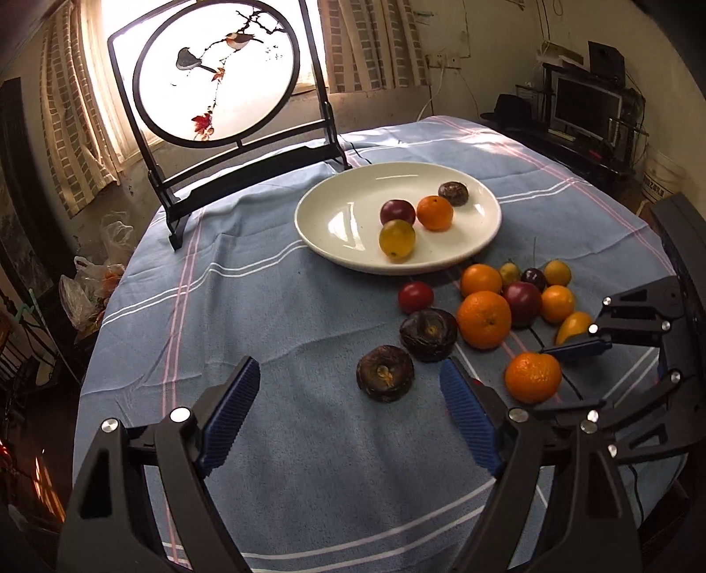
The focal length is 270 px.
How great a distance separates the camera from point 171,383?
217 mm

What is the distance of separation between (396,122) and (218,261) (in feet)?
3.73

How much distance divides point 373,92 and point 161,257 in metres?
1.10

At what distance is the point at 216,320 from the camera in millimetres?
256

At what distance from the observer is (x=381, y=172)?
40.1cm

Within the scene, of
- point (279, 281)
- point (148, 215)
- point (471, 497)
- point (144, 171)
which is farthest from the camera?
point (148, 215)

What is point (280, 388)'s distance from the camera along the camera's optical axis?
0.662ft

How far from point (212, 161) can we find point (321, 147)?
0.680 ft

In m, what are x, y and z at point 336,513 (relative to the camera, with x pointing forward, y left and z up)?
(0.129, 0.008, -0.142)

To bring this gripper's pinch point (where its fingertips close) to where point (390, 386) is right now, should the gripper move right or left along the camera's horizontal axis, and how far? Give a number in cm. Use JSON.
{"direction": "right", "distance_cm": 2.8}

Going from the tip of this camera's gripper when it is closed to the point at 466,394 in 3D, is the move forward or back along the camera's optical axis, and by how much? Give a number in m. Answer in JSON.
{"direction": "back", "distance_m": 0.044}

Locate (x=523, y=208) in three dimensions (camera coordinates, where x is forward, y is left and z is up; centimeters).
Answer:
(32.8, -25.8, 12.0)

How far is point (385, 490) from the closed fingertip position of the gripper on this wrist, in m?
0.10

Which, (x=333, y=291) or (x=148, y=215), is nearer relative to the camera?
(x=333, y=291)

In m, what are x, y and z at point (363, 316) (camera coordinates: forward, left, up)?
(0.241, -0.013, -0.024)

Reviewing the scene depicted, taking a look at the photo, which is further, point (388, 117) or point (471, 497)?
point (388, 117)

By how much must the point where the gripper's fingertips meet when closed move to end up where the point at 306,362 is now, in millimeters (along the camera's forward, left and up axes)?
(85, 34, -25)

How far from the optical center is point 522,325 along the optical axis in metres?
0.20

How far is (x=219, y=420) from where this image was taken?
0.239 ft

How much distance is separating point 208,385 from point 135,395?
4.33 inches

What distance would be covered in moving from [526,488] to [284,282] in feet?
0.91

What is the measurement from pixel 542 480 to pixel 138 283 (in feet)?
1.77

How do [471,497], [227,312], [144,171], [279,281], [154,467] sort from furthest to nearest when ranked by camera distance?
1. [144,171]
2. [279,281]
3. [227,312]
4. [154,467]
5. [471,497]

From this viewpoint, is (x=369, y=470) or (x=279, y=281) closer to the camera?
(x=369, y=470)

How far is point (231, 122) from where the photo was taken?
378 millimetres

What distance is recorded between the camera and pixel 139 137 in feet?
1.02

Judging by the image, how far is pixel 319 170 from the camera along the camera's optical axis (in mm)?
513
